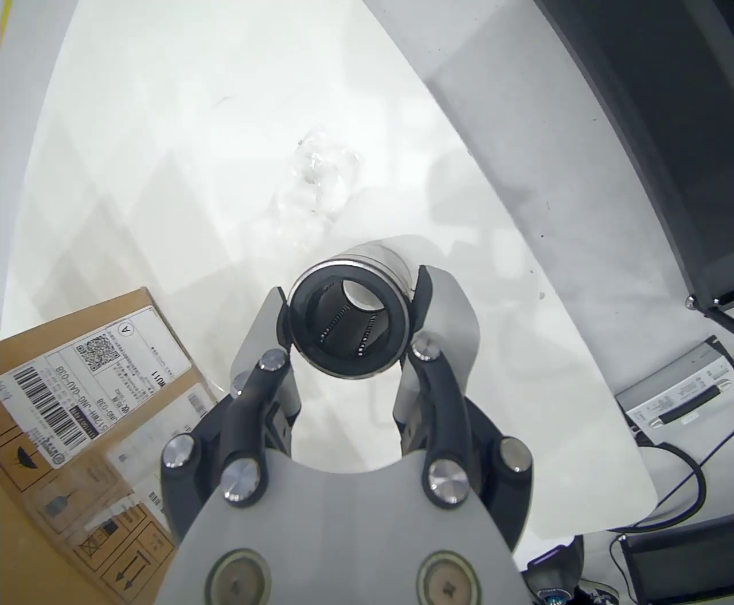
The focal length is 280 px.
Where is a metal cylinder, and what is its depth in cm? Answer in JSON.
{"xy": [327, 333], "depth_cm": 12.6}
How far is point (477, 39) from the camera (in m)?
0.560
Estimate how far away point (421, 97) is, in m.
0.136
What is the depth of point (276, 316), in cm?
10.6
